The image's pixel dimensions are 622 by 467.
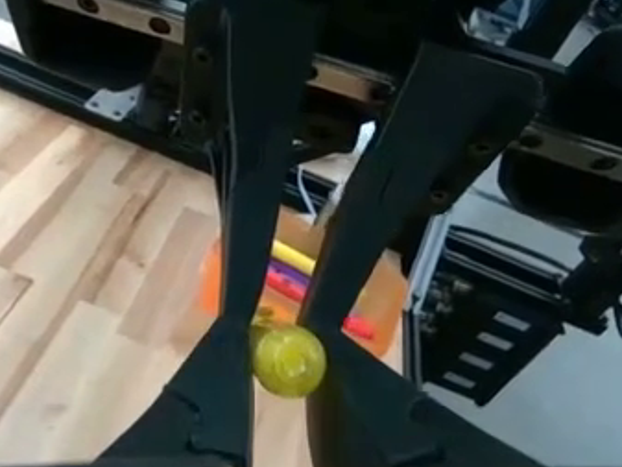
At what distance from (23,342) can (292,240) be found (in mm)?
301

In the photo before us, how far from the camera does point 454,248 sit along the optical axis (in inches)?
32.71

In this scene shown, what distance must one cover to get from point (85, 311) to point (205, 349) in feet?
1.52

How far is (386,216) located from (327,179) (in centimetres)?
67.3

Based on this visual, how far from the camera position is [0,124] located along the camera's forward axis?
2.158 ft

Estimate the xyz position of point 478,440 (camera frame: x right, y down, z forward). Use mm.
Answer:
(18, 23, 68)

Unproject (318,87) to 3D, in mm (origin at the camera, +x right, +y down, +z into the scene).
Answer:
(1, -40, 166)

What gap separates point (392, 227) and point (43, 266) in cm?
47.5

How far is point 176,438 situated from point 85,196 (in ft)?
2.01

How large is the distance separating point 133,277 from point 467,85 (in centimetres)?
48.3

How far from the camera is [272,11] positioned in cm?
13.1

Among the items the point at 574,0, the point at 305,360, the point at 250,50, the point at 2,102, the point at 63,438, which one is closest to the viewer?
the point at 305,360

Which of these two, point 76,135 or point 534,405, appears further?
point 534,405

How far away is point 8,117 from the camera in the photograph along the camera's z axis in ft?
2.22

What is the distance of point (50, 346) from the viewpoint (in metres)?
0.47

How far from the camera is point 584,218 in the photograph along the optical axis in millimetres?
188

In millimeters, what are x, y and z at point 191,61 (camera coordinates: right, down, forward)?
(-30, -42, 144)

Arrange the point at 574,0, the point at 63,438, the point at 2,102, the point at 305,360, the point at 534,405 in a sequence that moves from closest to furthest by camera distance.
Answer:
the point at 305,360 < the point at 63,438 < the point at 574,0 < the point at 2,102 < the point at 534,405

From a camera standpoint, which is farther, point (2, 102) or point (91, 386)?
point (2, 102)

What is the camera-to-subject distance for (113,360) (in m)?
0.48

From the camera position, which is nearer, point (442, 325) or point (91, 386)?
point (91, 386)

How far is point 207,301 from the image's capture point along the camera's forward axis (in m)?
0.58

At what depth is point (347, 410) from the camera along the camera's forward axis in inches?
2.97
